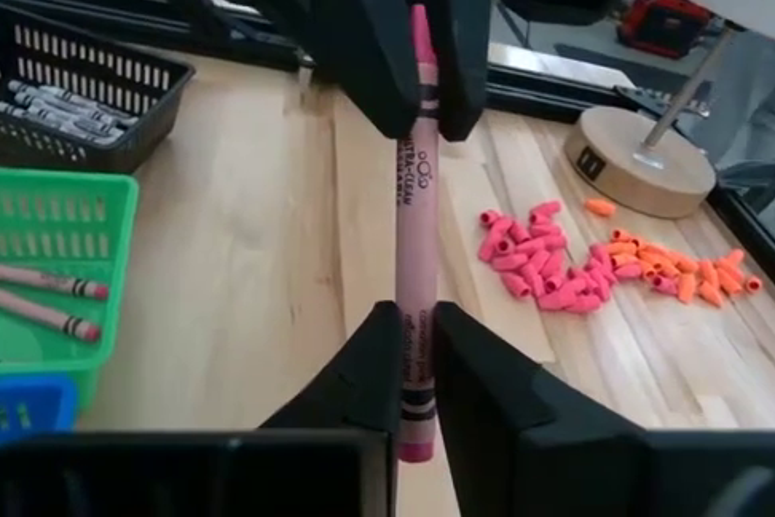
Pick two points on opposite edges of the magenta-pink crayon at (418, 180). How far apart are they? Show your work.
Actual span: about 9.8 cm
Endpoints: (415, 462), (420, 5)
Span in pixels = sqrt((420 - 415)^2 + (462 - 5)^2) = 457 px
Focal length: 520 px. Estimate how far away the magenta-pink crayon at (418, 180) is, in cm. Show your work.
Distance from the camera = focal length * actual span / span in pixels = 520 * 9.8 / 457 = 11.2 cm
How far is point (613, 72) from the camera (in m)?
0.697
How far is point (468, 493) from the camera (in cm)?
8.2
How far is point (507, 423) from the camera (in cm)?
6.4
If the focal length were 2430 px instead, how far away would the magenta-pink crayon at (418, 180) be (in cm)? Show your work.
Distance from the camera = focal length * actual span / span in pixels = 2430 * 9.8 / 457 = 52.1 cm
